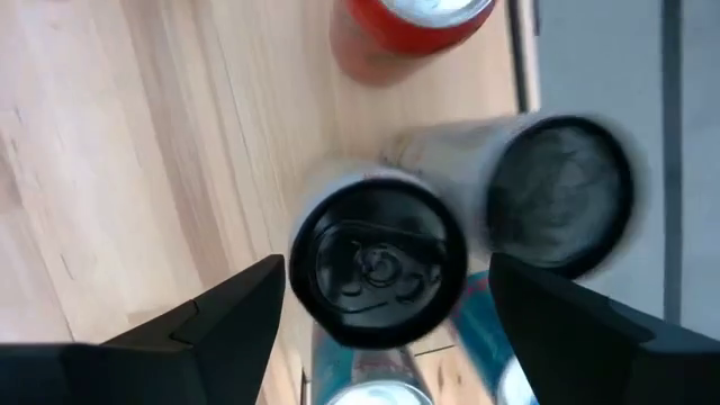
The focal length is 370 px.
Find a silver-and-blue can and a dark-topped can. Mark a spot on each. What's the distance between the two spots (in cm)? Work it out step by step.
Silver-and-blue can: at (371, 377), depth ≈ 14.8 cm
Dark-topped can: at (378, 260), depth ≈ 11.4 cm
Offset in the image plane ≈ 5.3 cm
Depth offset = 14.8 − 11.4 = 3.4 cm
Total distance = √(offset in the image plane² + depth offset²) = √(5.3² + 3.4²) = 6.3 cm
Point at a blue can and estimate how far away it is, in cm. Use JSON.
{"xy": [476, 321], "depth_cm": 18.3}
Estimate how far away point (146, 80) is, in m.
0.274
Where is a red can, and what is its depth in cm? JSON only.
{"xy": [388, 33], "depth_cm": 14.4}
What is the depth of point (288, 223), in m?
0.264
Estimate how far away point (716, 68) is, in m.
1.229
